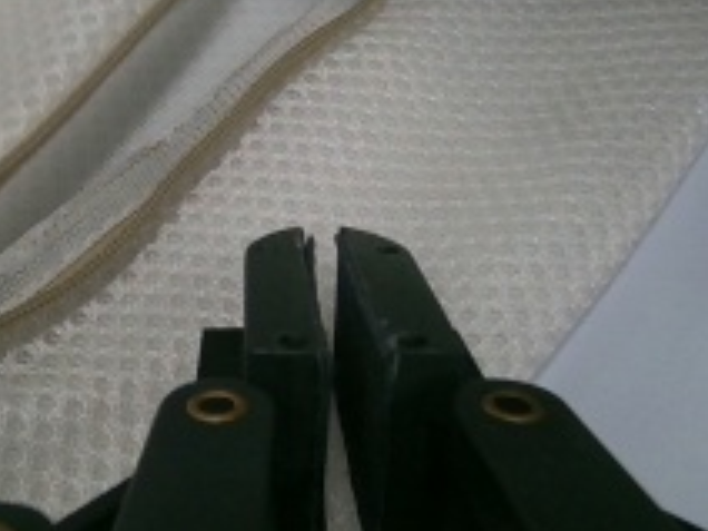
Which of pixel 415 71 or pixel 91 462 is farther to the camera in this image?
pixel 415 71

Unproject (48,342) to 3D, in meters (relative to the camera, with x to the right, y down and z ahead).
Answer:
(-0.039, 0.010, 0.087)

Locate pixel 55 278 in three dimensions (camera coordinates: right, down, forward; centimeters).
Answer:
(-3.8, 0.2, 8.9)

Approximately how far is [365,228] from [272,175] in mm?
16

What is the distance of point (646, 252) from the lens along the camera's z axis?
0.450 feet

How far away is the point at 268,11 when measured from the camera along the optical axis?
0.428 ft

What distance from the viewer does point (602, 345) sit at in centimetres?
12.8

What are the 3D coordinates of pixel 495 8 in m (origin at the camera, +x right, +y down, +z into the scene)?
(0.025, -0.047, 0.136)

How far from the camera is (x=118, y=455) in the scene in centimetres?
8.3

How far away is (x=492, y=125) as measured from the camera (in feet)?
0.396

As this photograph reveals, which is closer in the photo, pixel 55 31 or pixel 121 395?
pixel 121 395

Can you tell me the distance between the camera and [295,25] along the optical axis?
0.126 m

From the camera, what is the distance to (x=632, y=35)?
0.437 ft

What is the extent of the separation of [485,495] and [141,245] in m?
0.056

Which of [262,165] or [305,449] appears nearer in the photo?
[305,449]

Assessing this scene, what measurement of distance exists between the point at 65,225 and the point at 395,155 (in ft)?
0.168

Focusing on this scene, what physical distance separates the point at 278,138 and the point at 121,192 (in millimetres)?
26

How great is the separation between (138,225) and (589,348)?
7.7 cm

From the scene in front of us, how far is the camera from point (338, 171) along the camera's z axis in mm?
111

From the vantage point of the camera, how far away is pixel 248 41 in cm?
12.5
